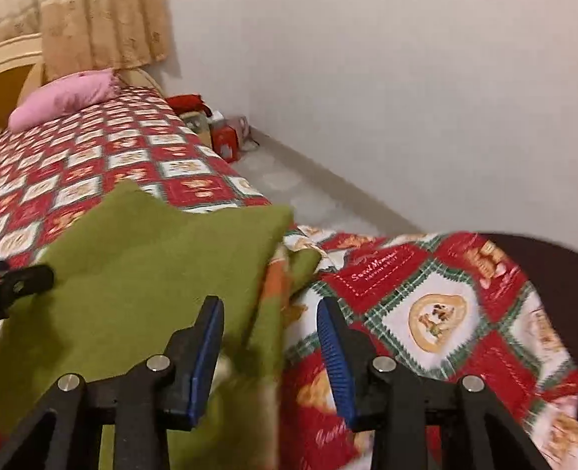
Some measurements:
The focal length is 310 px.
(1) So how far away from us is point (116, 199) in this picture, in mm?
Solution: I'd say 277 millimeters.
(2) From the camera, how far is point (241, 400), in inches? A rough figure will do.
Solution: It's about 5 inches away.
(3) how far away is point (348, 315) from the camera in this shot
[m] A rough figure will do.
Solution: That's 0.22 meters.
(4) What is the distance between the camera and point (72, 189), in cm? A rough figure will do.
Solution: 42 centimeters, roughly.
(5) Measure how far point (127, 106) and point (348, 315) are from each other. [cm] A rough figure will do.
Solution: The distance is about 117 centimeters.
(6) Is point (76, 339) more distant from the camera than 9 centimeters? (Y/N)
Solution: Y.
